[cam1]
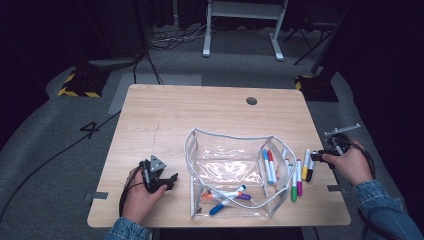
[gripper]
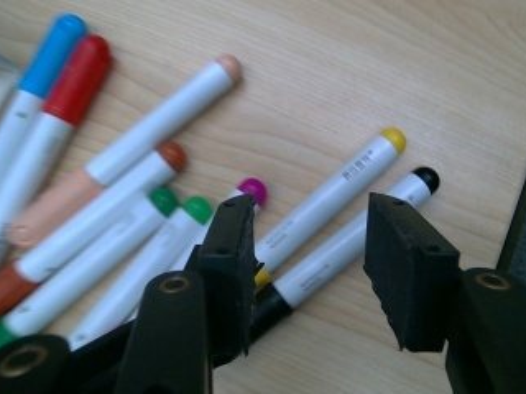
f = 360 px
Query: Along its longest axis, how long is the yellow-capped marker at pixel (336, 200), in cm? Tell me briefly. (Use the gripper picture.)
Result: around 9.1 cm
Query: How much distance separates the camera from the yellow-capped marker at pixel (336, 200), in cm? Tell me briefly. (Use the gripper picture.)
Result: Estimated at 16.7 cm.
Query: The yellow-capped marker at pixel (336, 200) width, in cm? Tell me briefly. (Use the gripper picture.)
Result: It measures about 1.4 cm.
